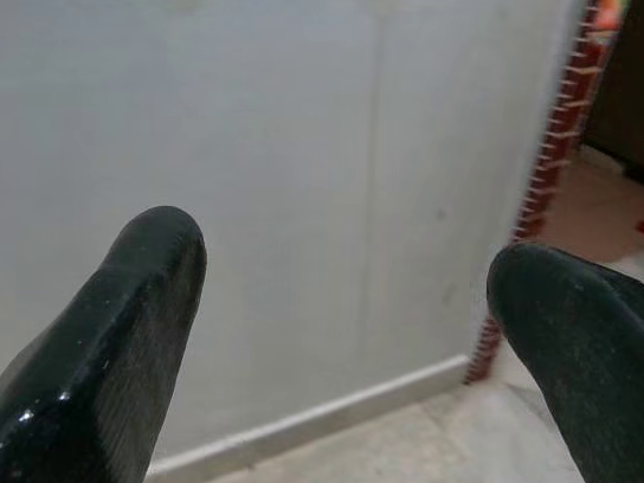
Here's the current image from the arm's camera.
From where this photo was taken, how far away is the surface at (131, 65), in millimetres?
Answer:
The surface at (131, 65) sits about 498mm away.
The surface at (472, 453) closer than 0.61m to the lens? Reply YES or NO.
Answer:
NO
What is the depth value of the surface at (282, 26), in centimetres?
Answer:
Approximately 53.6cm.
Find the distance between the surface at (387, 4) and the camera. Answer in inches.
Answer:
Maybe 22.4in.
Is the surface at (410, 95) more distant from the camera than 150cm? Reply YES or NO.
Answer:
NO
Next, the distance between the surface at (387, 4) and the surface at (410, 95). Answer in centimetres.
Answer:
My estimate is 12.5cm.
